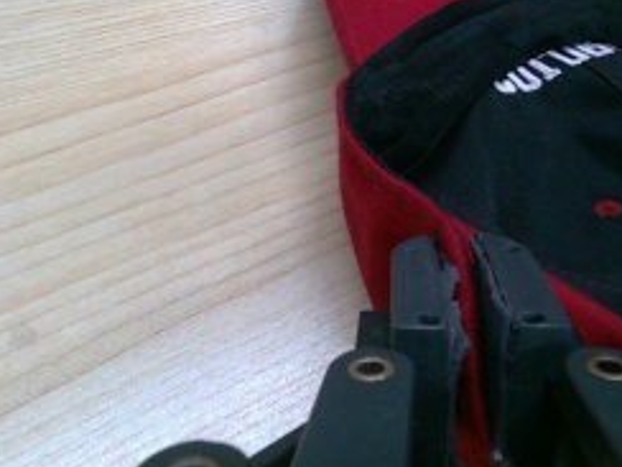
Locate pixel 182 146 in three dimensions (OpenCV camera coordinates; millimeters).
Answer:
(-37, -25, 170)

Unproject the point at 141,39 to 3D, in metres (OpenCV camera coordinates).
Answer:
(-0.053, -0.062, 0.190)

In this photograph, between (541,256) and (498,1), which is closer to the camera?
(541,256)

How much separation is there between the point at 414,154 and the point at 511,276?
0.263 ft

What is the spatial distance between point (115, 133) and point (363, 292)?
0.086m

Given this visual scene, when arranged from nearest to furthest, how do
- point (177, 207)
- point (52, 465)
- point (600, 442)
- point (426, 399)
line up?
point (600, 442) → point (426, 399) → point (52, 465) → point (177, 207)

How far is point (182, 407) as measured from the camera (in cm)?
13.3

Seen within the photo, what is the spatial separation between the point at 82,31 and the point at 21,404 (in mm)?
118

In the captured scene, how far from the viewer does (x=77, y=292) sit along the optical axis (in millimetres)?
146

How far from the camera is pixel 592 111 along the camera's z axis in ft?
0.552

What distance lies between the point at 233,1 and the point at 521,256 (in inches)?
6.04

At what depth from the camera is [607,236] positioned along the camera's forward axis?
0.493ft

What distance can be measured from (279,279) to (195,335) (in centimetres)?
2.5

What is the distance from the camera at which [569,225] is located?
15.2 cm

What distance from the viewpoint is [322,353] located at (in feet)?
0.460

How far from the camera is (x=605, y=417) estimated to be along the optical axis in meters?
0.056

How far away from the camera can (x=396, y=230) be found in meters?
0.117

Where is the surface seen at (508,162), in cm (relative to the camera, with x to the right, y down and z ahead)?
(6.0, -2.2, 16.1)

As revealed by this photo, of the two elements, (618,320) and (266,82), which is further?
(266,82)

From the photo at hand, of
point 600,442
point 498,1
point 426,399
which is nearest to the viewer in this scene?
point 600,442

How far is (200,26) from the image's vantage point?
0.640ft

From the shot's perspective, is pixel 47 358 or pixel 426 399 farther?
pixel 47 358

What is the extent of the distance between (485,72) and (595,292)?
7.8cm
